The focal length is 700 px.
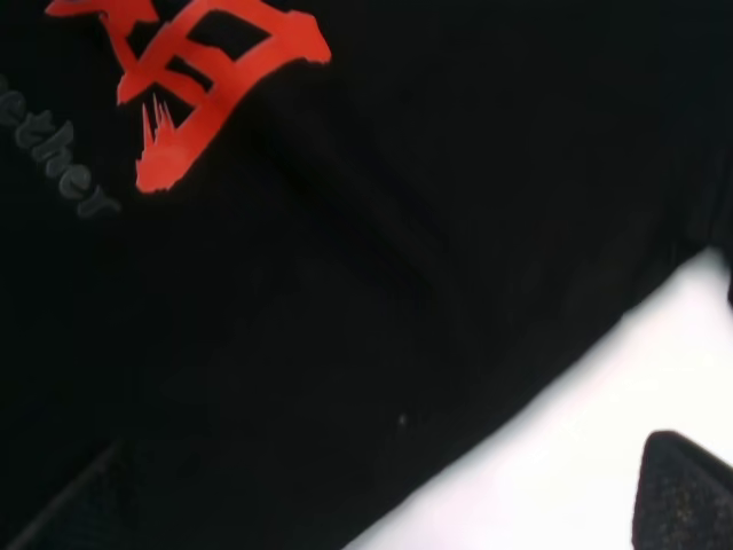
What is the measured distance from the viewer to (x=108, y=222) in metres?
0.193

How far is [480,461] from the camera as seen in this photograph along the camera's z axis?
20.5 cm

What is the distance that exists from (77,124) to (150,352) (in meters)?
0.065

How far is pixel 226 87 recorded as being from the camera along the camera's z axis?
187 millimetres

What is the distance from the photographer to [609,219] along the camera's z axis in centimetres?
19.3

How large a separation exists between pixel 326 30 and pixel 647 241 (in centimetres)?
10.4

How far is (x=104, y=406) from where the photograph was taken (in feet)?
0.657

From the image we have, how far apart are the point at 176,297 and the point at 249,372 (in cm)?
2.9

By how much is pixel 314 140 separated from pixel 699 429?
0.452ft

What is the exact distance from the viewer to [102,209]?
193 millimetres

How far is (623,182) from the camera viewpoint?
0.192 m

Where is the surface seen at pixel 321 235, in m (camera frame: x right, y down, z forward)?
(-0.013, -0.012, 0.194)

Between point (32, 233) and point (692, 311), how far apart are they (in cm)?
18.4

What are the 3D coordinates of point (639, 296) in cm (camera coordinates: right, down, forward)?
(7.6, 0.5, 19.7)

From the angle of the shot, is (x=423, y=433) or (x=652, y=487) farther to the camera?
(x=423, y=433)

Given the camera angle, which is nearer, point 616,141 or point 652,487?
point 652,487

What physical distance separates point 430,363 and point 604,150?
7.5 centimetres

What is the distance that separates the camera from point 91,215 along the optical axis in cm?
19.3

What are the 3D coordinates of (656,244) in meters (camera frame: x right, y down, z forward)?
(0.080, -0.009, 0.195)

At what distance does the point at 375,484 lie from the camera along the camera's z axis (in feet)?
0.673
